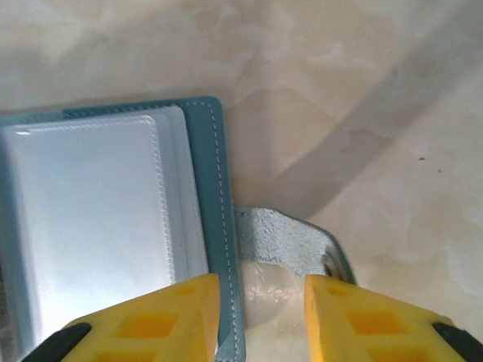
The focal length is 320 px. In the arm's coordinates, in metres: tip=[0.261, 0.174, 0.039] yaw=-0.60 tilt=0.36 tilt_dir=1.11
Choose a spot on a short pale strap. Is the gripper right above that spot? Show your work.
Short pale strap: pixel (281, 251)
Spot straight below the gripper: (266, 252)
Gap right in the picture: about 0.006 m
Gap up in the picture: about 0.000 m
Picture right, in the arm's axes = (cos(yaw), sin(yaw)) = (cos(-0.60), sin(-0.60)) = (0.825, -0.565)
Picture up, in the arm's axes = (-sin(yaw), cos(yaw)) = (0.565, 0.825)
Move = gap right * picture right + gap up * picture up = 0.006 * (0.825, -0.565) + 0.000 * (0.565, 0.825) = (0.005, -0.003) m
Target = tip + move = (0.261, 0.174) + (0.005, -0.003) = (0.266, 0.171) m
Length of the move = sqrt(0.005^2 + (-0.003)^2) = 0.006 m
Lined up (within 0.02 m)? 0.006 < 0.02, so yes
